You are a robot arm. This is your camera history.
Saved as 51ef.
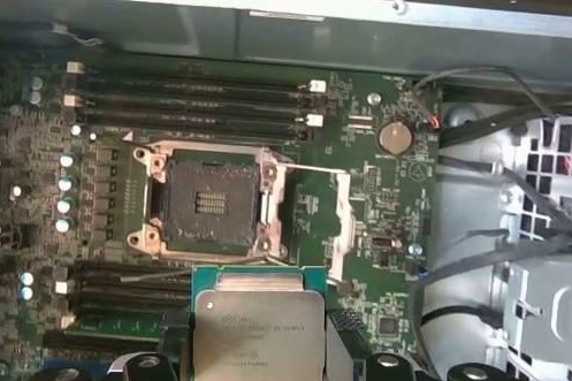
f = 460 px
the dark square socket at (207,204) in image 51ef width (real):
6.1 cm
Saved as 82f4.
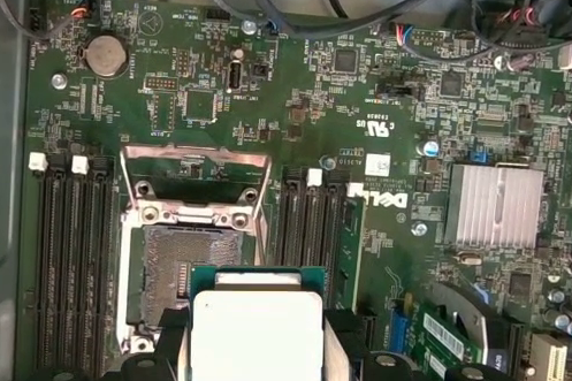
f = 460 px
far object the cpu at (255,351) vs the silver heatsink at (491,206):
the silver heatsink
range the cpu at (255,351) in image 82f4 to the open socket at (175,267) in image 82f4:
10.4 cm
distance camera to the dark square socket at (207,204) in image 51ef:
29.4 cm
